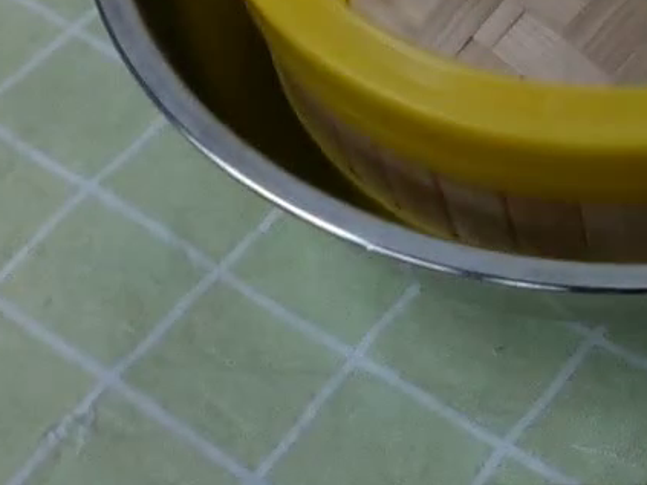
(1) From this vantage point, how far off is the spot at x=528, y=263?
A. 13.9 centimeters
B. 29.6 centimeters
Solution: B
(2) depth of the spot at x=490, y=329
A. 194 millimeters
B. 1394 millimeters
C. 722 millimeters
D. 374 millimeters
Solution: D
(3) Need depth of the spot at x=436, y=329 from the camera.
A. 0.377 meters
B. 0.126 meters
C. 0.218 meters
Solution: A
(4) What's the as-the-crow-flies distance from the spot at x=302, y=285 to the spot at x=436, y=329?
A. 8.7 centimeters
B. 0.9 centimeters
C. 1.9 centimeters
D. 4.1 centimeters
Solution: D
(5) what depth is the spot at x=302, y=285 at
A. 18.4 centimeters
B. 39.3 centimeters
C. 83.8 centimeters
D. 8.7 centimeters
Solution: B
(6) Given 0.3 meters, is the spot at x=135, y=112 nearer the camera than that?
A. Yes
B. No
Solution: B
